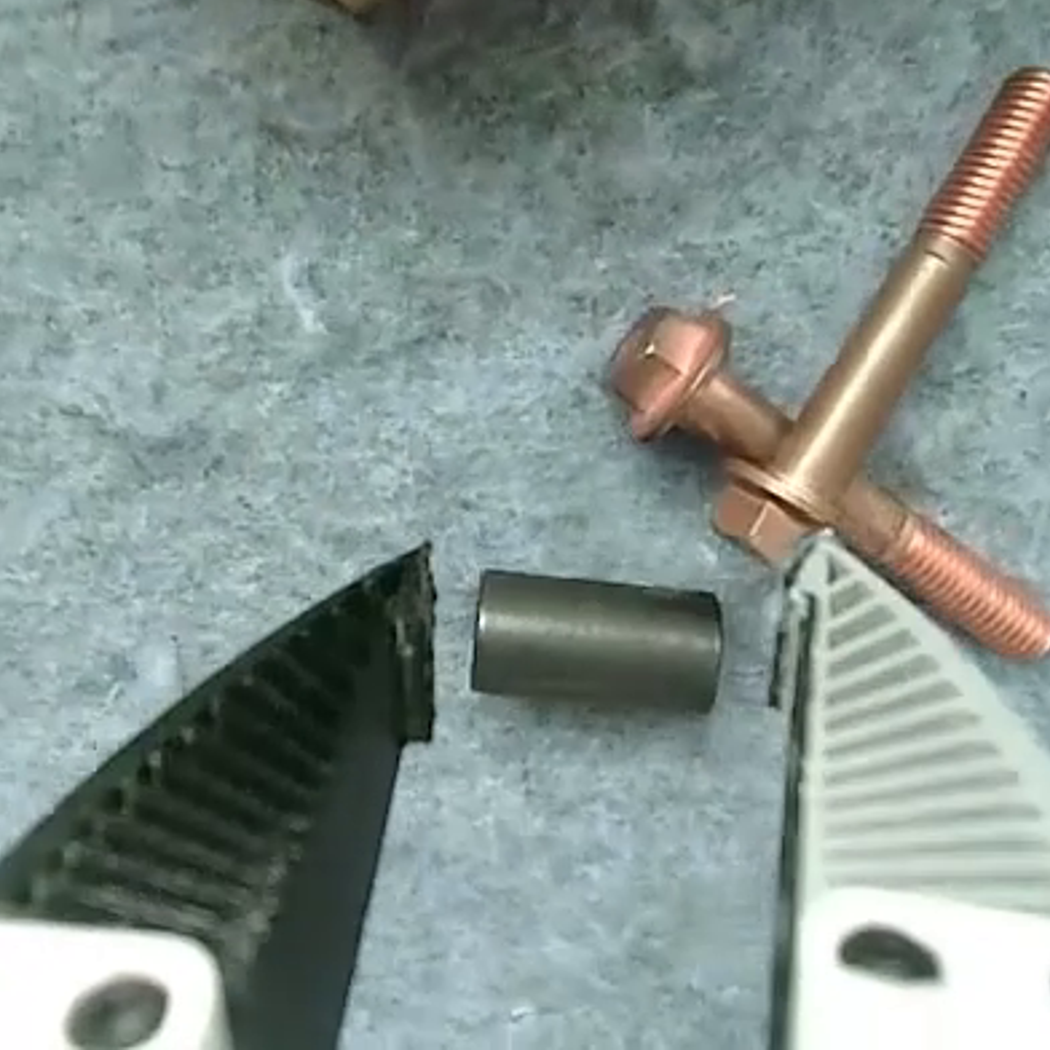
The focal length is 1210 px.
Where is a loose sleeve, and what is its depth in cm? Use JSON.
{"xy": [598, 641], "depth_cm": 16.7}
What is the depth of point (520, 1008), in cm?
19.7
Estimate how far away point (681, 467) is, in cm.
17.7
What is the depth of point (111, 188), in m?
0.17
